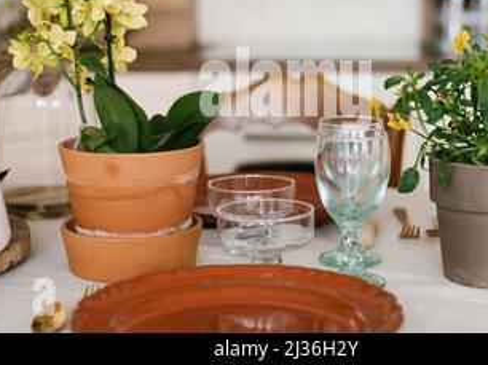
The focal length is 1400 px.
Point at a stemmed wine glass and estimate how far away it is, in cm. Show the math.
Pixel: (351, 185)
Endpoints: (351, 117), (354, 274)
Size in the image = sqrt((354 - 351)**2 + (274 - 117)**2) = 157 px
Actual size ~ 15.9 cm
Depth = focal length * actual size / size in the image = 1400 * 15.9 / 157 = 141.8 cm
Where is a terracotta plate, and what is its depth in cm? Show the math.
Pixel: (241, 303)
Endpoints: (75, 310), (397, 303)
Size in the image = sqrt((397 - 75)**2 + (310 - 303)**2) = 322 px
Actual size ~ 28.9 cm
Depth = focal length * actual size / size in the image = 1400 * 28.9 / 322 = 125.7 cm
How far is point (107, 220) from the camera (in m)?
1.366
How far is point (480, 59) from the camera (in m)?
1.330
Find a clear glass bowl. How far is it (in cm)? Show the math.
Pixel: (265, 228)
Endpoints: (217, 228), (313, 227)
Size in the image = sqrt((313 - 217)**2 + (228 - 227)**2) = 96 px
Actual size ~ 9.3 cm
Depth = focal length * actual size / size in the image = 1400 * 9.3 / 96 = 135.6 cm
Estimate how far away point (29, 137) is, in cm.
177.7
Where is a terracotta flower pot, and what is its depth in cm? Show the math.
Pixel: (131, 188)
Endpoints: (67, 188), (195, 188)
Size in the image = 195 - 67 = 128 px
Actual size ~ 12.4 cm
Depth = focal length * actual size / size in the image = 1400 * 12.4 / 128 = 135.6 cm
